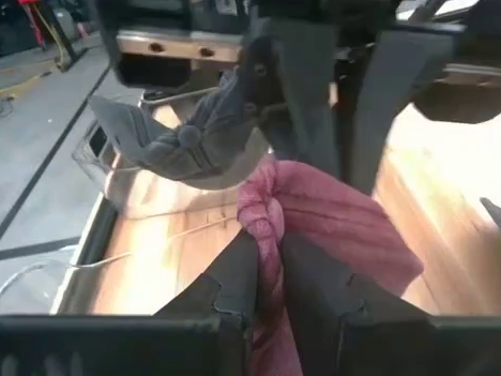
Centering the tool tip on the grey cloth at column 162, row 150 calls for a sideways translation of 7.0 cm left.
